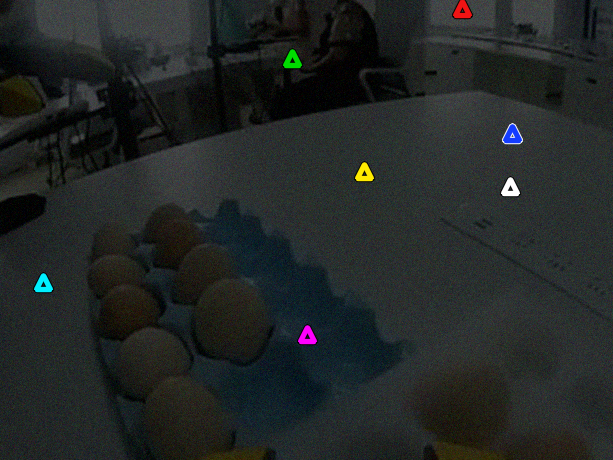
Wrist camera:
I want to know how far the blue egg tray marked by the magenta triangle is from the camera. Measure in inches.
8.2 inches
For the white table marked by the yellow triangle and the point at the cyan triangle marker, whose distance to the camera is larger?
the white table marked by the yellow triangle
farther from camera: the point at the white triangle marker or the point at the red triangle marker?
the point at the red triangle marker
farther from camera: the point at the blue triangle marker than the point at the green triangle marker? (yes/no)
no
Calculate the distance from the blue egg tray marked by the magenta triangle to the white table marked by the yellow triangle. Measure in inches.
12.0 inches
